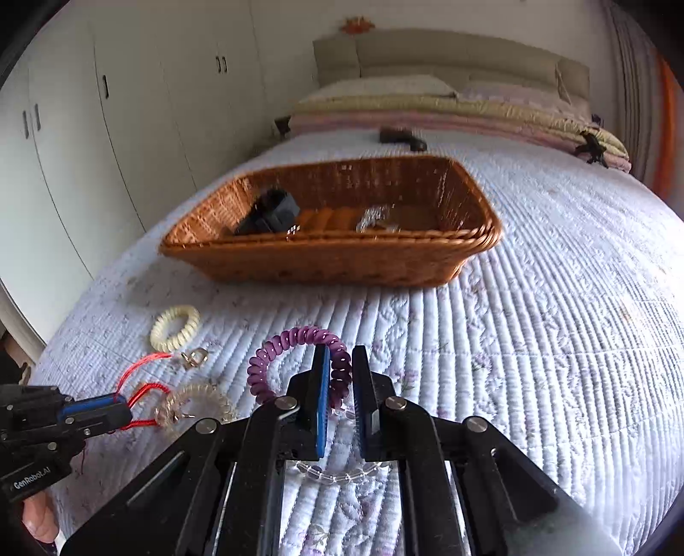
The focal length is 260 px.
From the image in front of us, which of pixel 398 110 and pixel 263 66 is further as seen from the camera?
pixel 263 66

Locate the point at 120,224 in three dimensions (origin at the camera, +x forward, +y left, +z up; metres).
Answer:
(0.829, 0.965, 0.265)

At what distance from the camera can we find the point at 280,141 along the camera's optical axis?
1.574 metres

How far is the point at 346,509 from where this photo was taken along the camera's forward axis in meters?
0.094

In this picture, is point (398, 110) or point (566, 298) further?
point (398, 110)

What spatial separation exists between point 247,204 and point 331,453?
31.1 centimetres

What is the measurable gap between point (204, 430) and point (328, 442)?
0.083 meters

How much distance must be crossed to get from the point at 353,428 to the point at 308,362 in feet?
0.178

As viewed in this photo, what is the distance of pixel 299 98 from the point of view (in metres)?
1.575

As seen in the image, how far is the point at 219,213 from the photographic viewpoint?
28.0cm

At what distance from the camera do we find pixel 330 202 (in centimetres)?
31.3

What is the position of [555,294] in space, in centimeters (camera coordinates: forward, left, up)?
(17.3, -18.6, -0.8)

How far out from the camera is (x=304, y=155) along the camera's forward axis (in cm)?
63.3

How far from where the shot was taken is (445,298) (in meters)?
0.192

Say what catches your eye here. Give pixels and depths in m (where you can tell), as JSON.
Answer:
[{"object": "cream coil band", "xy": [175, 327]}, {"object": "clear bead bracelet", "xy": [338, 473]}, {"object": "brown wicker basket", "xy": [334, 257], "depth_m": 0.174}, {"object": "purple coil hair tie", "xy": [295, 342]}, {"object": "quilted bedspread", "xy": [535, 342], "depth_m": 0.146}]

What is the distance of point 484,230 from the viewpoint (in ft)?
0.473

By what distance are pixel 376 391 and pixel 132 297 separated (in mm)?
318

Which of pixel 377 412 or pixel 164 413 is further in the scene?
pixel 164 413
